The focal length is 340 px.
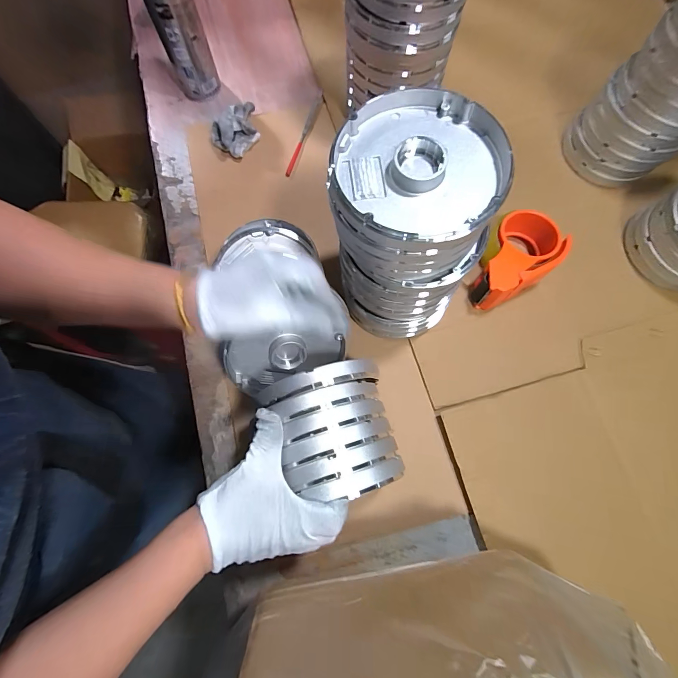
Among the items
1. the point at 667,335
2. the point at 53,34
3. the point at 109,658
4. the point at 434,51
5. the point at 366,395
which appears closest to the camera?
the point at 109,658

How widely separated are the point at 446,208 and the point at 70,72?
1.143 meters

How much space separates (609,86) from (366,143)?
424 millimetres

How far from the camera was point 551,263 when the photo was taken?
1.403 feet

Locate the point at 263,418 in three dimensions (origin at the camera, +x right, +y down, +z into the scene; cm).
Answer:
(-6.6, 7.0, 30.3)

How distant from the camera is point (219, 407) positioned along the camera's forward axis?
44.6 centimetres

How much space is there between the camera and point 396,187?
0.897ft

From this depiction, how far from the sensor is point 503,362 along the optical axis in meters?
0.459

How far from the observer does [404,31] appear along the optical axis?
14.80 inches

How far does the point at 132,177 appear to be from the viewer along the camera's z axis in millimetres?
1045

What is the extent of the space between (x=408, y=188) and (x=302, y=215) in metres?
0.260

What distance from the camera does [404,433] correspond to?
435 millimetres

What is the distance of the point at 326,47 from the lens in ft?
1.939

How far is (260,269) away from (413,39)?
335 mm

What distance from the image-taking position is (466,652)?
0.734 feet

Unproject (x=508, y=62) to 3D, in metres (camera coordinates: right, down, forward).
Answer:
(0.305, -0.497, 0.619)

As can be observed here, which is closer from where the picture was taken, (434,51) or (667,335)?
(434,51)

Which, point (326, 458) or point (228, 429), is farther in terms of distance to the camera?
point (228, 429)

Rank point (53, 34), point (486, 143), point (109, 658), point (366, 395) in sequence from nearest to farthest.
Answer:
point (109, 658) → point (486, 143) → point (366, 395) → point (53, 34)

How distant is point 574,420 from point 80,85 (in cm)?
134.5

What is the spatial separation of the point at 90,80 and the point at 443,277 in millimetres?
1144

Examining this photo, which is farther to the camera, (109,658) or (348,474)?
(348,474)

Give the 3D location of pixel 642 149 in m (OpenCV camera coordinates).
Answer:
(0.405, -0.253, 0.460)
